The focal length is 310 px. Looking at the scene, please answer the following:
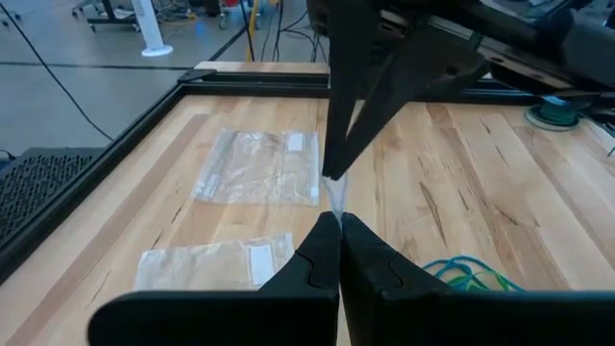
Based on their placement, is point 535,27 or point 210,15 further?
point 210,15

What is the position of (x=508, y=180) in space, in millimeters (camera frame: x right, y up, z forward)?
(255, -5, 396)

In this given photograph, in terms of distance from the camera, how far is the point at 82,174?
1.324 ft

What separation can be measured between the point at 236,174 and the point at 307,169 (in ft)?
0.31

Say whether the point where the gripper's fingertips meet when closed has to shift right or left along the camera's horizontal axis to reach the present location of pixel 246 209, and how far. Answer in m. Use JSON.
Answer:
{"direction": "left", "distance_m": 0.085}

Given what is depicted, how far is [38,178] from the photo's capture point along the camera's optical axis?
0.66 meters

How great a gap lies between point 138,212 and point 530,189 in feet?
1.56

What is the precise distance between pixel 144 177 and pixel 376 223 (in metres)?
0.31

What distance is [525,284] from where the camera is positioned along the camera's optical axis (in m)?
0.28

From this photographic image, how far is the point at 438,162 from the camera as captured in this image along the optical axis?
0.43 meters

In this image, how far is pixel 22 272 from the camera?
30.7cm

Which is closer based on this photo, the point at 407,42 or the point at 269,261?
the point at 407,42

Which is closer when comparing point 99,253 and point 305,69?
point 99,253

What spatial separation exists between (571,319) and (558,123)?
23.27 inches

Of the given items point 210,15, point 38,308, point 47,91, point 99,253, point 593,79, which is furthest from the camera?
point 210,15

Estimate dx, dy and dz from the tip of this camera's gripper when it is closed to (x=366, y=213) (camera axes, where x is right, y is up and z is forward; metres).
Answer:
(0.055, -0.024, 0.247)

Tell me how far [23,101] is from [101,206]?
2.73 metres

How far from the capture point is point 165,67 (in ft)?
8.98

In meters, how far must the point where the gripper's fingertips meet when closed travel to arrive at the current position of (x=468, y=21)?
0.10

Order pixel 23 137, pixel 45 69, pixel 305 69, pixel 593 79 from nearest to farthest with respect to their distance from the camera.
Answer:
pixel 593 79 → pixel 305 69 → pixel 23 137 → pixel 45 69

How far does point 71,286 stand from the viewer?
0.960 ft

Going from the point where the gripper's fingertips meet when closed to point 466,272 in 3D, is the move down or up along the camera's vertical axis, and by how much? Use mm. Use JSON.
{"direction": "down", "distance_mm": 73}

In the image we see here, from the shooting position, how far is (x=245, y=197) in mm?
382

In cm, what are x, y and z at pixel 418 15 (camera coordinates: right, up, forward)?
(4.6, 6.8, 13.2)

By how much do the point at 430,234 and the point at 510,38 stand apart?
240 mm

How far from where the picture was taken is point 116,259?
317mm

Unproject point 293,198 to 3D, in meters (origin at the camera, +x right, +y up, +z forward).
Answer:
(-0.020, -0.027, 0.378)
